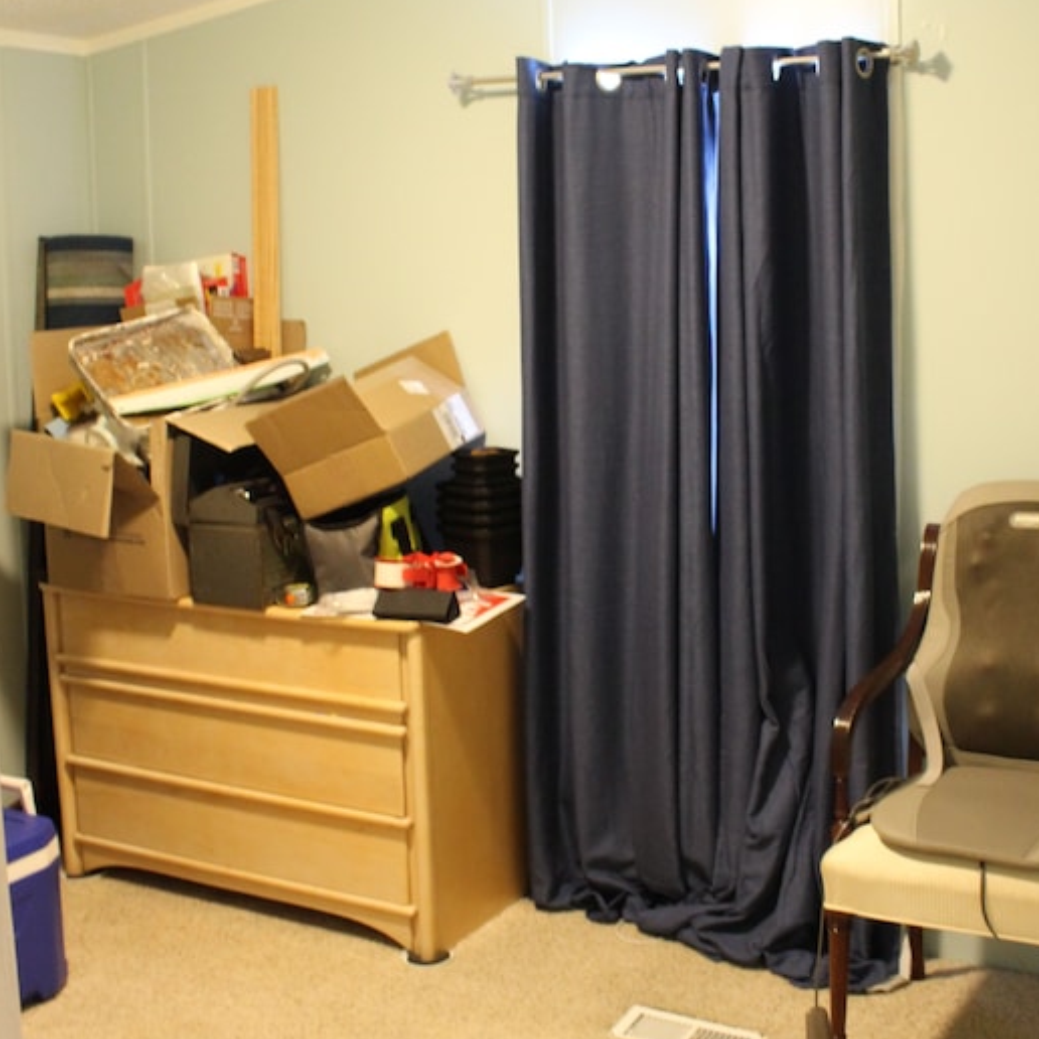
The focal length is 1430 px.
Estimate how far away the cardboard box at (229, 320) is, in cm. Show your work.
Endpoints: (235, 295), (235, 353)
Actual size ≈ 16.5 cm
Size in pixels = 353 − 295 = 58 px
Distance = focal length × actual size ÷ size in pixels = 1430 × 16.5 ÷ 58 = 406.8 cm
